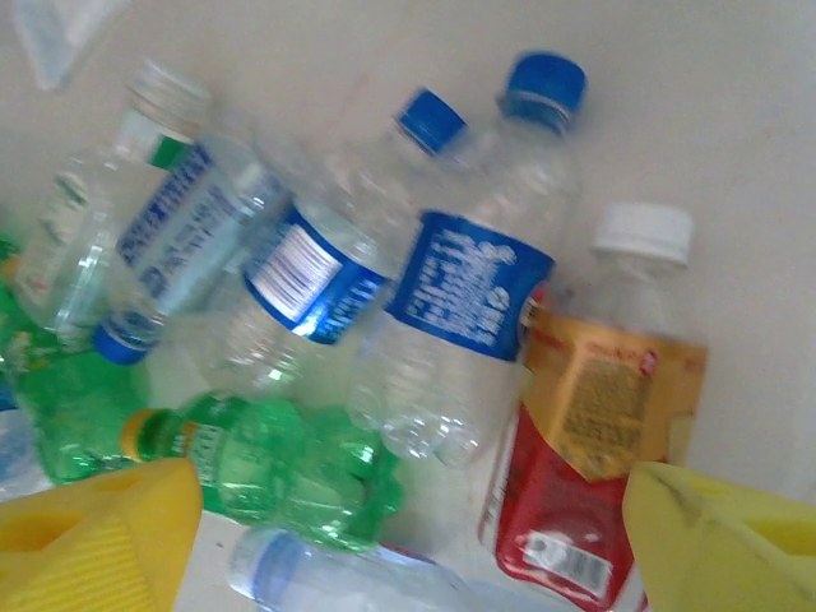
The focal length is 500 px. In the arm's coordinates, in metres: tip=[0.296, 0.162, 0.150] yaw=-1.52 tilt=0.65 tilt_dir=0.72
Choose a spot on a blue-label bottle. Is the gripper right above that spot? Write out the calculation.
Blue-label bottle: at (472, 287)
Spot straight below the gripper: (516, 412)
Error right in the picture ≈ -0.013 m
Error up in the picture ≈ 0.042 m
Picture right, in the arm's axes = (cos(yaw), sin(yaw)) = (cos(-1.52), sin(-1.52)) = (0.051, -0.999)
Picture up, in the arm's axes = (-sin(yaw), cos(yaw)) = (0.999, 0.051)
Move = error right × picture right + error up × picture up = -0.013 × (0.051, -0.999) + 0.042 × (0.999, 0.051) = (0.041, 0.015) m
Goal = tip + move = (0.296, 0.162) + (0.041, 0.015) = (0.337, 0.177) m
Distance to move = √(0.041² + 0.015²) = 0.044 m
Lined up (within 0.02 m)? 0.044 ≥ 0.02, so no
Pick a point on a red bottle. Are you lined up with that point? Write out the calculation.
Red bottle: at (585, 434)
Spot straight below the gripper: (516, 412)
Error right in the picture ≈ 0.023 m
Error up in the picture ≈ -0.004 m
Picture right, in the arm's axes = (cos(yaw), sin(yaw)) = (cos(-1.52), sin(-1.52)) = (0.051, -0.999)
Picture up, in the arm's axes = (-sin(yaw), cos(yaw)) = (0.999, 0.051)
Move = error right × picture right + error up × picture up = 0.023 × (0.051, -0.999) + (-0.004) × (0.999, 0.051) = (-0.003, -0.023) m
Goal = tip + move = (0.296, 0.162) + (-0.003, -0.023) = (0.293, 0.139) m
Distance to move = √((-0.003)² + (-0.023)²) = 0.023 m
Lined up (within 0.02 m)? 0.023 ≥ 0.02, so no
